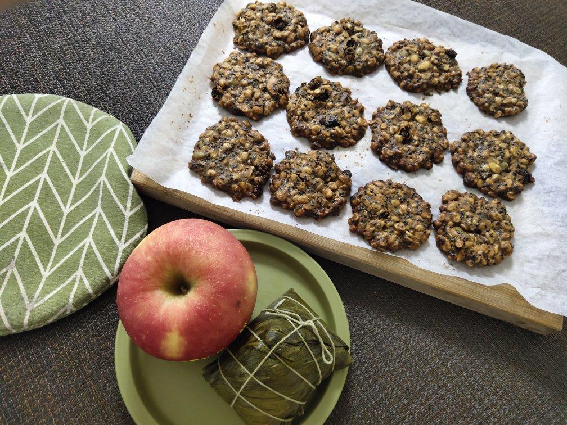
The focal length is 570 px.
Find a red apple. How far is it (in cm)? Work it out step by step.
Position in the image: (187, 290)
Edge pixels: (141, 348), (232, 234)
Span in the image = sqrt((232 - 141)**2 + (348 - 234)**2) = 146 px
Actual span ~ 8.5 cm
Depth = focal length * actual span / span in the image = 570 * 8.5 / 146 = 33.2 cm
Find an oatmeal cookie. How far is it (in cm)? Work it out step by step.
Position in the image: (233, 158)
Edge pixels: (201, 134), (265, 184)
Span in the image = sqrt((265 - 201)**2 + (184 - 134)**2) = 81 px
Actual span ~ 5.9 cm
Depth = focal length * actual span / span in the image = 570 * 5.9 / 81 = 41.5 cm
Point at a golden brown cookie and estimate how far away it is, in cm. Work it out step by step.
Position in the image: (473, 229)
Edge pixels: (439, 207), (511, 253)
Span in the image = sqrt((511 - 439)**2 + (253 - 207)**2) = 85 px
Actual span ~ 6.1 cm
Depth = focal length * actual span / span in the image = 570 * 6.1 / 85 = 40.9 cm
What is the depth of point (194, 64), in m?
0.453
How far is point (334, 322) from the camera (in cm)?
38.7
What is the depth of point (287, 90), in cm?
45.4
